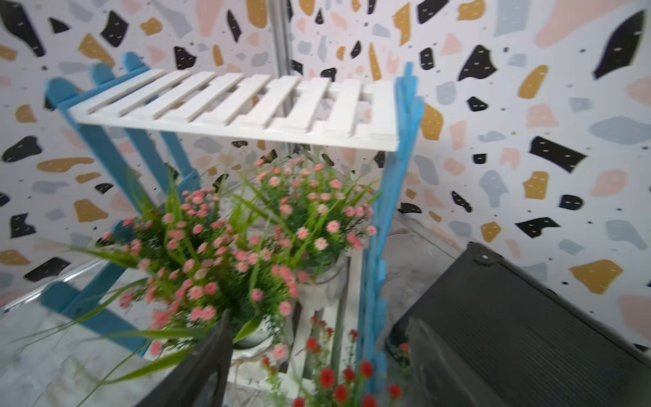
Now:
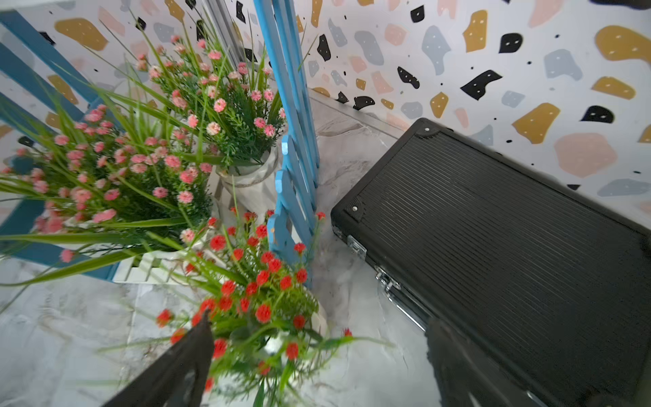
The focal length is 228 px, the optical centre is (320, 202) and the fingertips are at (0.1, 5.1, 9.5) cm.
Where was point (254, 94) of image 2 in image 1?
[348, 210]
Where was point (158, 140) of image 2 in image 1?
[259, 239]
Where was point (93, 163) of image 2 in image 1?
[194, 248]
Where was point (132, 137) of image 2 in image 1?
[232, 229]
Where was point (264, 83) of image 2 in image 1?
[357, 201]
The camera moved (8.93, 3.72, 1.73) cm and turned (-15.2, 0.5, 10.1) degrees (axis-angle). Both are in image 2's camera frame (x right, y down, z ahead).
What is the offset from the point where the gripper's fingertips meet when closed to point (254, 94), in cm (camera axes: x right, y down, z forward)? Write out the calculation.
Same point in image 1: (348, 210)
Lens distortion: small
Without the rotation = (348, 210) rotated by (15.2, -0.5, -10.1) degrees = (342, 144)
Shift in x = 342 - 254 = 88 px
Pixels from centre = 342 - 320 = 22 px
Depth = (focal length * move right - pixels from centre * move ahead) / shift = (228 * 8.93 - 22 * 1.73) / 88 = (2036.04 - 38.06) / 88 = 1997.98 / 88 = 22.7 cm
Right of the camera ~ -6.6 cm
Down from the camera ~ -10.0 cm
Offset = (right, down, depth) - fingertips = (-6.6, -10.0, 22.7) - (0.1, 5.1, 9.5) = (-6.7, -15.1, 13.2) cm
Would closing now pinch that exact spot? no
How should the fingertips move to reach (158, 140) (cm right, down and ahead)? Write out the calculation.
Same point in image 1: (259, 239)
Lens distortion: small
Without the rotation = (259, 239) rotated by (15.2, -0.5, -10.1) degrees = (260, 189)
Shift in x = 260 - 158 = 102 px
Pixels from centre = 260 - 320 = -60 px
Depth = (focal length * move right - pixels from centre * move ahead) / shift = (228 * 8.93 - (-60) * 1.73) / 102 = (2036.04 - (-103.8)) / 102 = 2139.84 / 102 = 21.0 cm
Right of the camera ~ -15.0 cm
Down from the camera ~ -5.2 cm
Offset = (right, down, depth) - fingertips = (-15.0, -5.2, 21.0) - (0.1, 5.1, 9.5) = (-15.1, -10.3, 11.5) cm
Would closing now pinch that exact spot? no
